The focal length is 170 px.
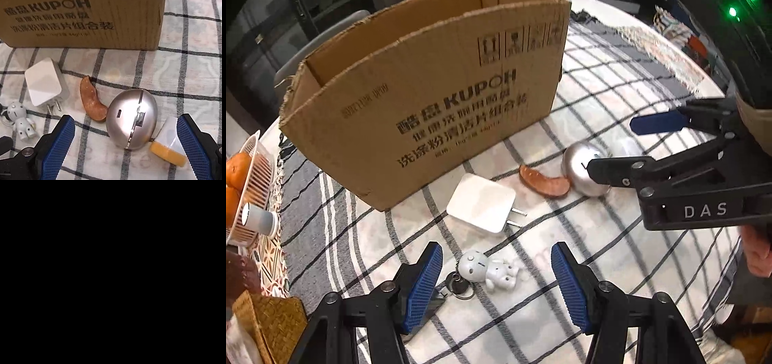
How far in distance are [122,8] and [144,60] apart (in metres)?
0.09

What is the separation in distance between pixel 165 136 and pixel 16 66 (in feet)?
0.77

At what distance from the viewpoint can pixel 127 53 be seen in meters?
0.21

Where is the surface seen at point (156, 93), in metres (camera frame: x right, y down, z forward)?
(0.052, 0.005, 0.193)

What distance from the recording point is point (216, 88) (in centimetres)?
18.0

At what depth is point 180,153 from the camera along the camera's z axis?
0.452 ft

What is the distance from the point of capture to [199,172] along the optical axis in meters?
0.07

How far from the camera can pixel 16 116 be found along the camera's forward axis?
0.633 ft

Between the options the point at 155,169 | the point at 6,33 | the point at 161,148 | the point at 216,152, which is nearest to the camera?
the point at 216,152

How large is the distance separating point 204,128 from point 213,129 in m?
0.01

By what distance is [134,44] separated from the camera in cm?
19.1

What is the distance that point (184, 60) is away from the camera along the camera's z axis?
0.643 feet

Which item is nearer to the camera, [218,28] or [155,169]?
[155,169]

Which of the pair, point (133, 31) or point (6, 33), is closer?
point (133, 31)

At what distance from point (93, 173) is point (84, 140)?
41mm

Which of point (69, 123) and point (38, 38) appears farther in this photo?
point (38, 38)

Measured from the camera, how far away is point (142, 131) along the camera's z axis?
6.26 inches

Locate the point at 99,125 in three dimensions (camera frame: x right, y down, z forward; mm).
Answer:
(-14, 41, 196)

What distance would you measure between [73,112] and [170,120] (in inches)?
4.42

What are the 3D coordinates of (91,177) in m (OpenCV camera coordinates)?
(-0.024, 0.103, 0.181)

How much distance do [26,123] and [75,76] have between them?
0.295ft

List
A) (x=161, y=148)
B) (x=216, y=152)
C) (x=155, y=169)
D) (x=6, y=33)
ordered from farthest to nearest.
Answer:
(x=6, y=33) → (x=155, y=169) → (x=161, y=148) → (x=216, y=152)

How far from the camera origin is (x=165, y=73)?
19.7 centimetres
